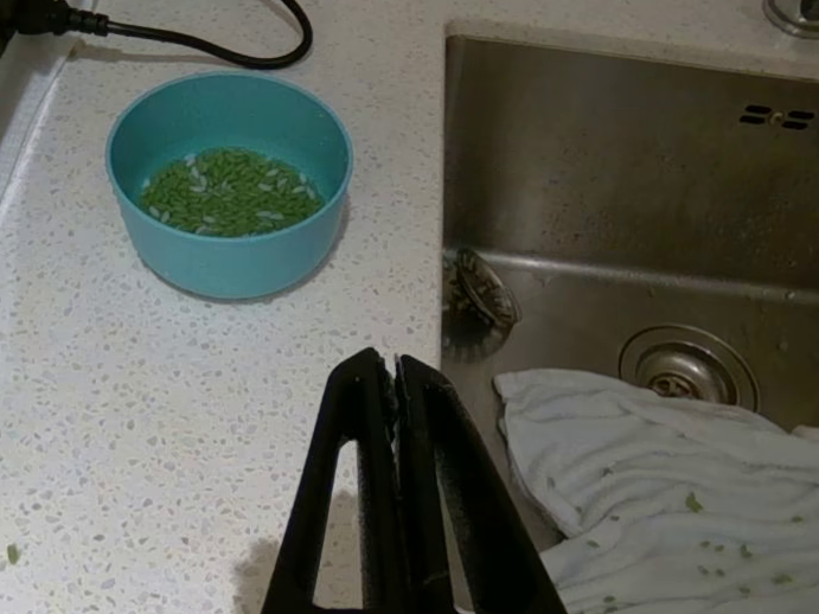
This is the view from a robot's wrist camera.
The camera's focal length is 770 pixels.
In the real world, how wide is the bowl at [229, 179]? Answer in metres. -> 0.106
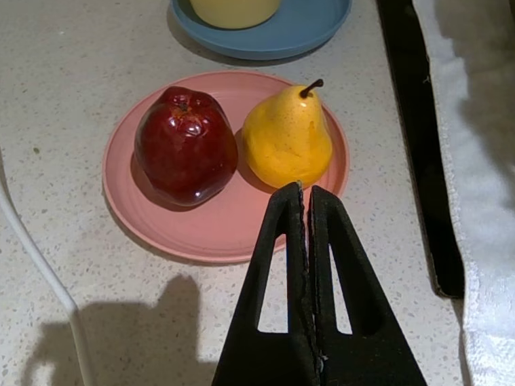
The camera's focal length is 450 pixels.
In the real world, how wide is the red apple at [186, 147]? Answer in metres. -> 0.076
